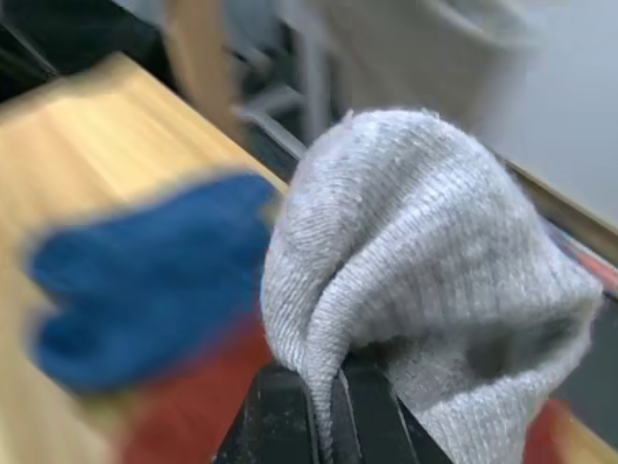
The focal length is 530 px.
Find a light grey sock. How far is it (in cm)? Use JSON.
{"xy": [411, 254], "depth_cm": 8.4}
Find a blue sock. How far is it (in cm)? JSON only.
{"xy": [150, 284], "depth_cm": 32.1}
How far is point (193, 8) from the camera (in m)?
0.452
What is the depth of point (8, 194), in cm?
42.8
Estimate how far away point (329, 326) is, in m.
0.085
